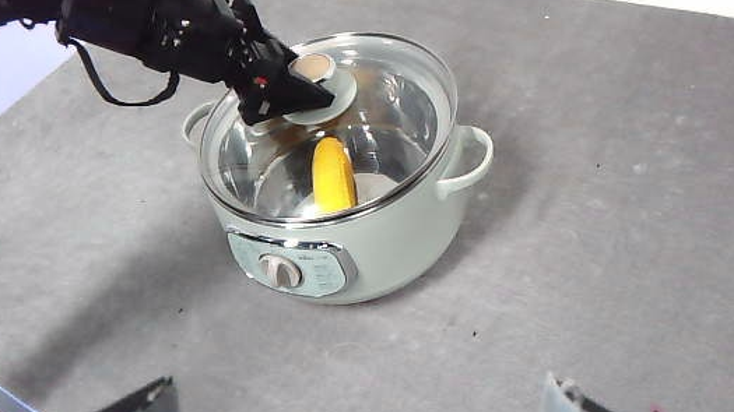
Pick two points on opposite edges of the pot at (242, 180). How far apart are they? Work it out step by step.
Physical span ~ 23.2 cm
Edges: (228, 239), (456, 102)
Apparent span = sqrt((456 - 228)**2 + (239 - 102)**2) = 266 px
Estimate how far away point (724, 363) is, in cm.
51.4
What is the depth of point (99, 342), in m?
0.636
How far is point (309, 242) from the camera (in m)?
0.511
